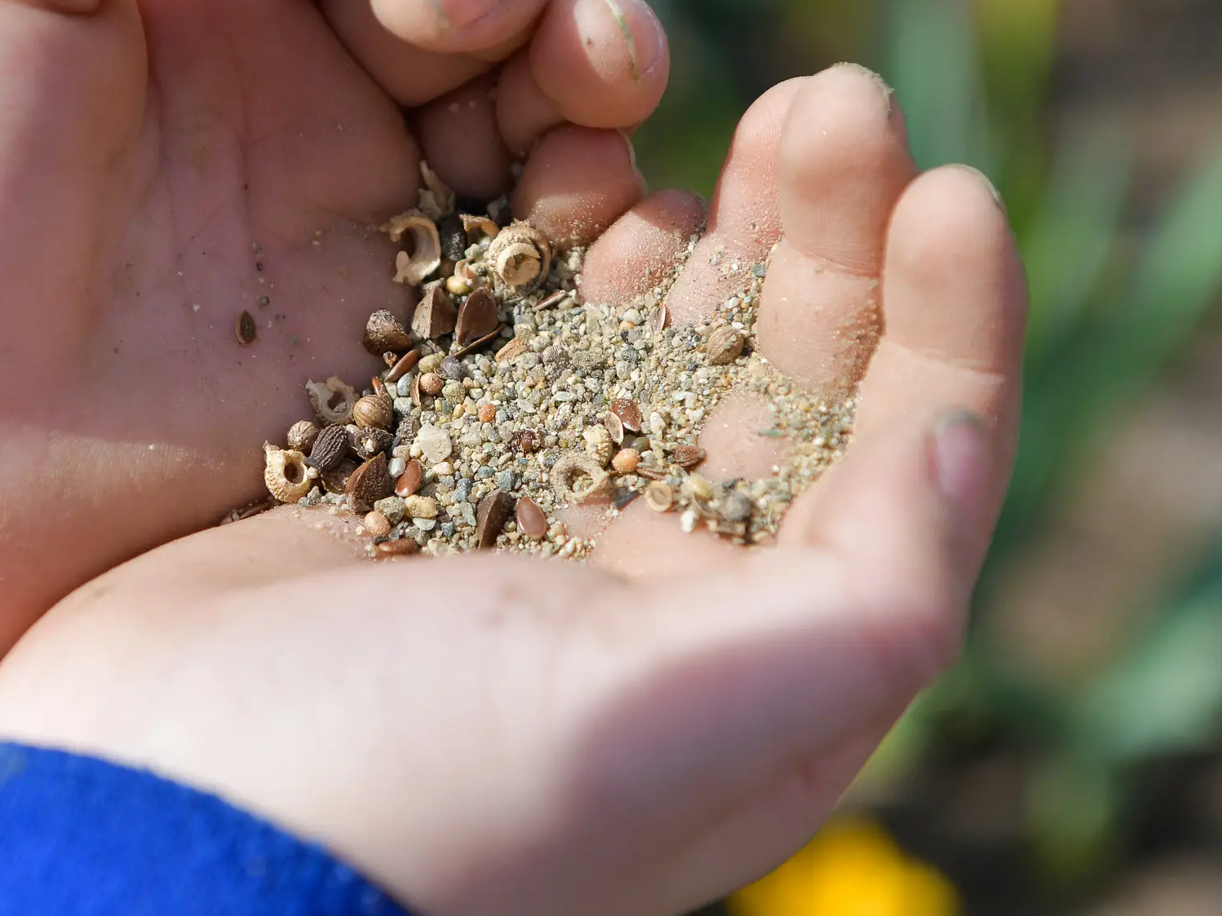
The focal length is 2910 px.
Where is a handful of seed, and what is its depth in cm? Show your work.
Position in the image: (538, 405)
Edges: (307, 394), (845, 417)
Apparent span = √((845 − 307)² + (417 − 394)²) = 538 px
Actual span ≈ 6.5 cm
Depth = focal length × actual span ÷ apparent span = 2910 × 6.5 ÷ 538 = 35.2 cm
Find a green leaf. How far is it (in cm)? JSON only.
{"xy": [1162, 295], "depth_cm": 46.0}
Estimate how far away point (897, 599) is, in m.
0.291
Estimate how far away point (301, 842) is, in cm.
29.1
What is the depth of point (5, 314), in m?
0.343
